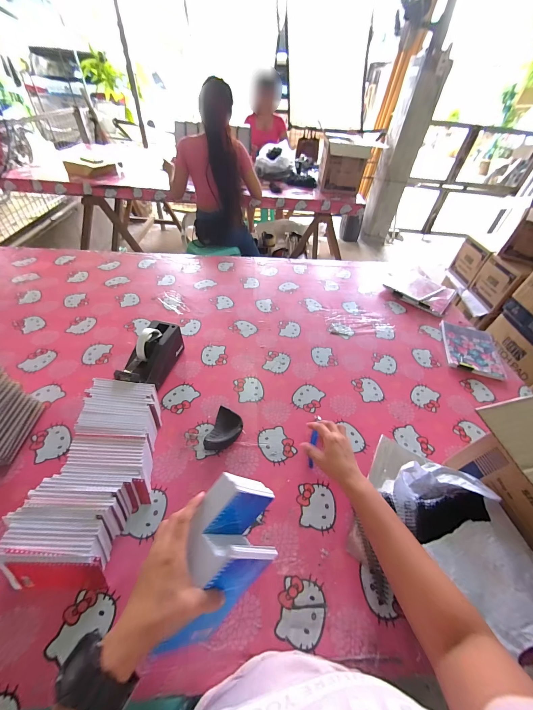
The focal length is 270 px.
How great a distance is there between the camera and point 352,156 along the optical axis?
69.27 inches

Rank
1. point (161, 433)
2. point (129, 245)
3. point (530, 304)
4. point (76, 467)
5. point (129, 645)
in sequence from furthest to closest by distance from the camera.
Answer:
point (129, 245)
point (530, 304)
point (161, 433)
point (76, 467)
point (129, 645)

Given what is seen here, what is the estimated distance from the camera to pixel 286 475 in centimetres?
54.8

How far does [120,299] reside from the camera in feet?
3.006

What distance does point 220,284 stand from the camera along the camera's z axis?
3.338 ft

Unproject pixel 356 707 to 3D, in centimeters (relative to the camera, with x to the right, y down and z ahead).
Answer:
(6.8, 26.9, 20.3)

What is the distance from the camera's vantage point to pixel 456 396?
0.718 metres

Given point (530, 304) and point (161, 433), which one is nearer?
point (161, 433)

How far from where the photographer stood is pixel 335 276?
111.7 centimetres

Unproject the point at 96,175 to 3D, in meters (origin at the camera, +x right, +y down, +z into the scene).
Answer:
(-1.165, -1.228, 1.818)

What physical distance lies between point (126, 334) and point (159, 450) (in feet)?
1.313

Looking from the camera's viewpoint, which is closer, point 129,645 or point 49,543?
point 129,645

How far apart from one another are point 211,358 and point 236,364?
2.91 inches

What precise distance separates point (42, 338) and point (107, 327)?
0.166m

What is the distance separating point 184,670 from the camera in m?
0.362

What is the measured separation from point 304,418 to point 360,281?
718 millimetres

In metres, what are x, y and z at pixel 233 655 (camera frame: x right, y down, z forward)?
(-0.047, 0.429, 0.379)

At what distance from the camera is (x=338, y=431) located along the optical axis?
0.520 metres

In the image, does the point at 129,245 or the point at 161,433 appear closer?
the point at 161,433

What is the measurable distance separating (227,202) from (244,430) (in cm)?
152.0

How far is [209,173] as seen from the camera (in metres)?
1.506

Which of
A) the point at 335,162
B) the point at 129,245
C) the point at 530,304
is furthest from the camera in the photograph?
the point at 129,245

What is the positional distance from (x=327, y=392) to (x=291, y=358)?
0.147 meters
